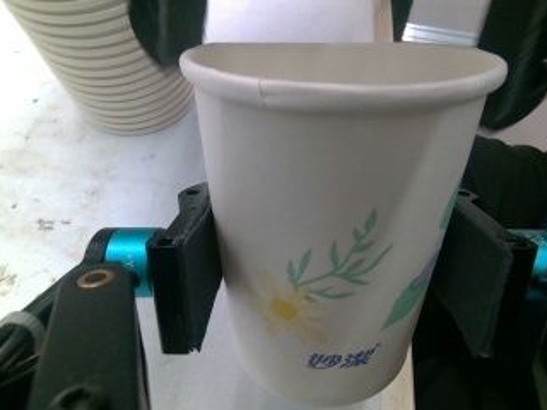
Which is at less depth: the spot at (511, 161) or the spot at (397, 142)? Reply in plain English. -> Should be the spot at (397, 142).
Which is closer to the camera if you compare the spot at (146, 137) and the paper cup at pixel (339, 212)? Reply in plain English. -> The paper cup at pixel (339, 212).
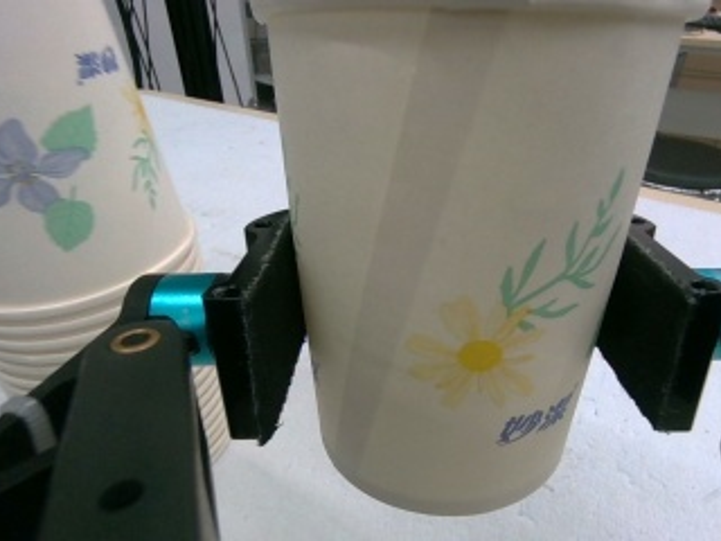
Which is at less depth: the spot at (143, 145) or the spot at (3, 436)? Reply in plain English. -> Should be the spot at (3, 436).
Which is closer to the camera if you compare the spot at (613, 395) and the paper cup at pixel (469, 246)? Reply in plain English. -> The paper cup at pixel (469, 246).
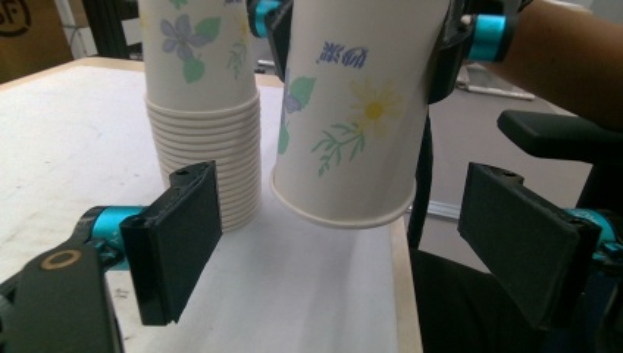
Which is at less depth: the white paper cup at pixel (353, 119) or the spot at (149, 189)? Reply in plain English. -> Should be the white paper cup at pixel (353, 119).
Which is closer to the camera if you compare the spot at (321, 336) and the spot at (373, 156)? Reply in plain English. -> The spot at (373, 156).
